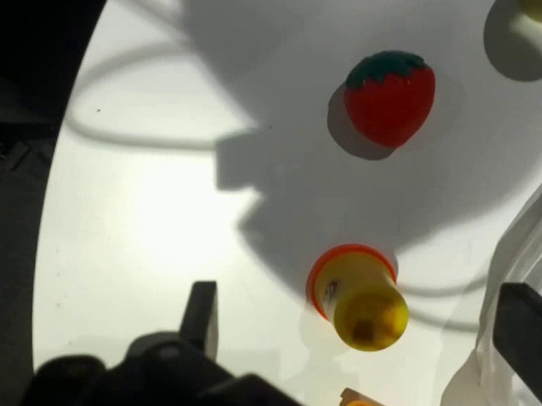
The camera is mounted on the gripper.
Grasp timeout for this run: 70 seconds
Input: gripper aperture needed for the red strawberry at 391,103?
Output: My estimate is 0.046 m.
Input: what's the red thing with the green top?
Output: a toy strawberry
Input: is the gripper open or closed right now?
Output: The gripper is open.
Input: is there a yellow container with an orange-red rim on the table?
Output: Yes, there's a yellow container with an orange-red rim on the table.
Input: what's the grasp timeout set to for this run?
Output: The grasp timeout is 70 seconds.
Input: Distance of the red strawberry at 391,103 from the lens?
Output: That's 0.255 m.
